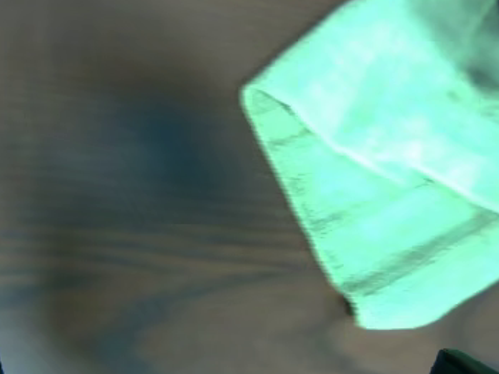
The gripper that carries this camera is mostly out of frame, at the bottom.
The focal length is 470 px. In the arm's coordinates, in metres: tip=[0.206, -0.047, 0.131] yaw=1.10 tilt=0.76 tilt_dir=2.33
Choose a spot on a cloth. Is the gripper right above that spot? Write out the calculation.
Cloth: pixel (385, 112)
Going straight down, the gripper lands at: (120, 343)
Error right in the picture: about 0.163 m
Error up in the picture: about 0.145 m
Picture right, in the arm's axes = (cos(yaw), sin(yaw)) = (cos(1.10), sin(1.10)) = (0.454, 0.891)
Picture up, in the arm's axes = (-sin(yaw), cos(yaw)) = (-0.891, 0.454)
Move = error right * picture right + error up * picture up = 0.163 * (0.454, 0.891) + 0.145 * (-0.891, 0.454) = (-0.055, 0.211) m
New position = tip + move = (0.206, -0.047) + (-0.055, 0.211) = (0.151, 0.164) m
Length of the move = sqrt((-0.055)^2 + 0.211^2) = 0.218 m
Lined up (within 0.02 m)? 0.218 >= 0.02, so no
